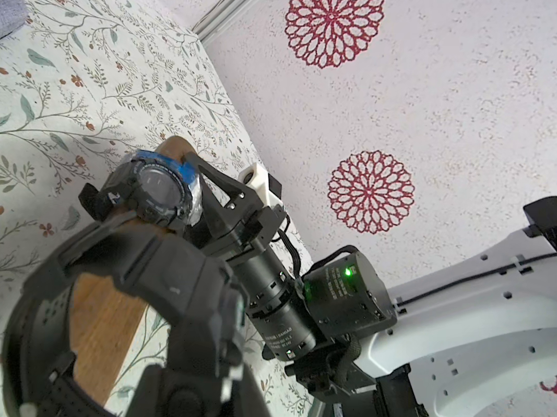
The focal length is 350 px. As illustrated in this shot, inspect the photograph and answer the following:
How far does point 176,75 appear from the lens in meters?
0.587

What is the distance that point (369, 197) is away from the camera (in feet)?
2.800

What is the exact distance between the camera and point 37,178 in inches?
9.97

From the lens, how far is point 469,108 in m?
0.776

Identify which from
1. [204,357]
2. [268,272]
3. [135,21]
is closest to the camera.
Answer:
[204,357]

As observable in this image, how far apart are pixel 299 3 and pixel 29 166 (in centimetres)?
76.1

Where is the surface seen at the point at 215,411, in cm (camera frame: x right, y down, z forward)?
(-1.2, 3.5, 6.6)

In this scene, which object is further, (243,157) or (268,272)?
(243,157)

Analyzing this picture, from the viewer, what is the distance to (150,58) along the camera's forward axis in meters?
0.520

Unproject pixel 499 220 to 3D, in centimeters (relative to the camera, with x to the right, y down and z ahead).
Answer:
(41.3, 1.8, 79.2)

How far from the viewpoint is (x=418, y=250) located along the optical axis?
0.843 meters

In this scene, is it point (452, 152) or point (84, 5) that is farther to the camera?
point (452, 152)

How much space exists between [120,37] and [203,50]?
356mm

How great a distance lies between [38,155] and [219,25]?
0.714 metres

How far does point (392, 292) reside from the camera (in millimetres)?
379

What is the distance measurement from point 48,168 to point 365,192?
70.1 centimetres

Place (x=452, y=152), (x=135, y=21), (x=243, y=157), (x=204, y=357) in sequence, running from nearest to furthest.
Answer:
(x=204, y=357) < (x=135, y=21) < (x=243, y=157) < (x=452, y=152)

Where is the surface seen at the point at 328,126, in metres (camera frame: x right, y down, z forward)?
(0.105, -0.183, 0.854)

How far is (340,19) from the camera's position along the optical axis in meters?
0.815

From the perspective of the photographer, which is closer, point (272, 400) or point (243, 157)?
point (272, 400)

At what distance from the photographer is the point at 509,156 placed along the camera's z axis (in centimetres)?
77.0

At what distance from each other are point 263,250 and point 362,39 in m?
0.668

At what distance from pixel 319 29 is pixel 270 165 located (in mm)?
319
